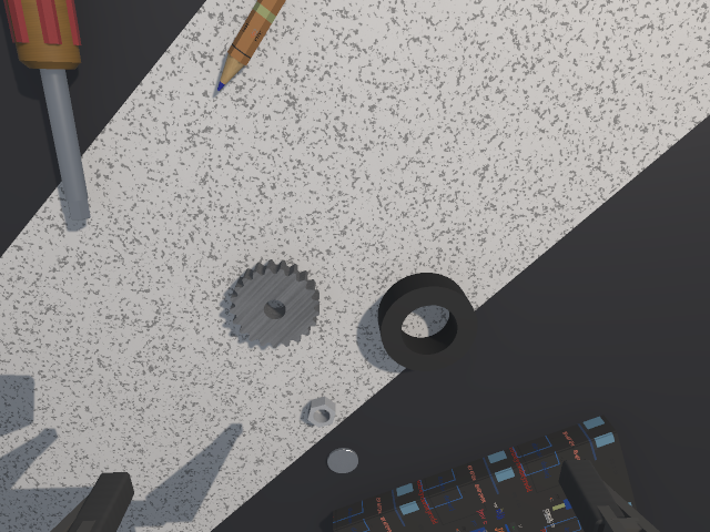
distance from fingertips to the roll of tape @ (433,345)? Close to 17.7 cm.
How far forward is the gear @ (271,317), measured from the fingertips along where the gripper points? Around 15.3 cm forward.
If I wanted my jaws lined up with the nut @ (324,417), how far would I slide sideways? I'd say 1.4 cm to the left.
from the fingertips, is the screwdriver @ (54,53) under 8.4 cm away No
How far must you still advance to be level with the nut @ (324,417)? 16.1 cm.
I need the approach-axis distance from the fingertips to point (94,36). About 16.4 cm.
